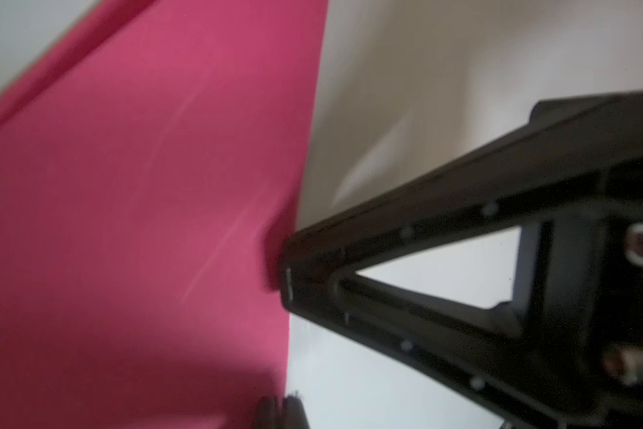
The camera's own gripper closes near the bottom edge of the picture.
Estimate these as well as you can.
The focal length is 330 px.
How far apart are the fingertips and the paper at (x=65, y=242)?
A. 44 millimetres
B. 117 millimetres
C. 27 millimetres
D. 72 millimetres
D. 72 millimetres
